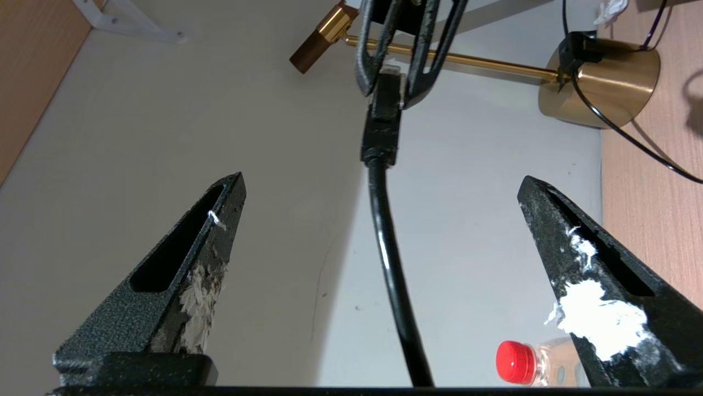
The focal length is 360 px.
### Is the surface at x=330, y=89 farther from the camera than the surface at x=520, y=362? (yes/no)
yes

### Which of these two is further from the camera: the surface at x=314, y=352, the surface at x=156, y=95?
the surface at x=156, y=95

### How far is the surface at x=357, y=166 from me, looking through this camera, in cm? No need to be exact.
around 53 cm

